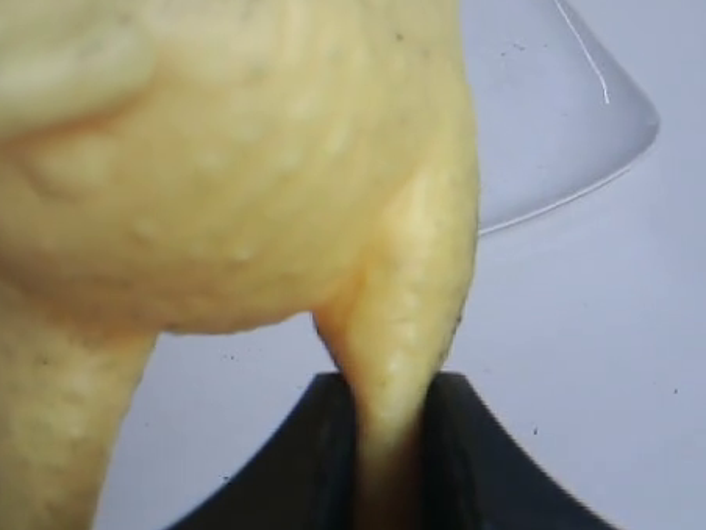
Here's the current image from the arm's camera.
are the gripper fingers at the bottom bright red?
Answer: No, the fingers at the bottom are dark, close to black.
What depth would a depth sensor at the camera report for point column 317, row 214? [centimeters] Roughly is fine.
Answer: 9
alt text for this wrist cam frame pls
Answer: Close-up of a bumpy yellow rubbery object between two dark gripper fingers, over a pale speckled surface.
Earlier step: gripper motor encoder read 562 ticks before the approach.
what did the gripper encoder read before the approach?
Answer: It read 562 ticks.
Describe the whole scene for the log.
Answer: A yellow, bumpy, rubbery object with leg-like parts fills much of the upper and left view, with one part narrowing down between two dark gripper fingers. Behind it is a pale grey-white surface with small dark specks. A pale, see-through-looking item with a rounded corner sits at the upper right.
